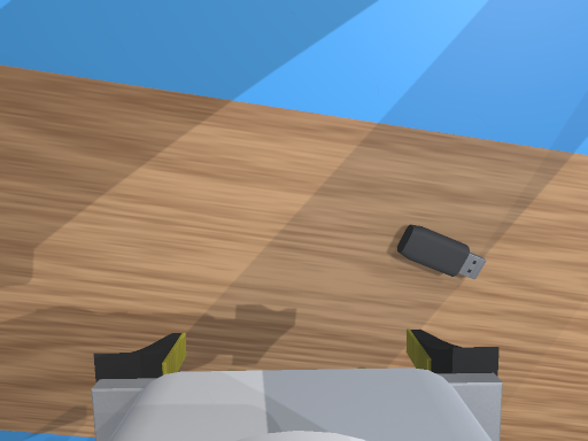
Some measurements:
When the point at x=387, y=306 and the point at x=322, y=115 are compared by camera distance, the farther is the point at x=387, y=306.
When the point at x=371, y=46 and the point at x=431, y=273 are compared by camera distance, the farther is the point at x=431, y=273.
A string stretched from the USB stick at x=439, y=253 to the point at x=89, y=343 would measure 0.194 metres.
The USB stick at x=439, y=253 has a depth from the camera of 0.216 metres.
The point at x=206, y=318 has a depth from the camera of 0.233 metres.
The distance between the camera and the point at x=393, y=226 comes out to 0.221 metres.
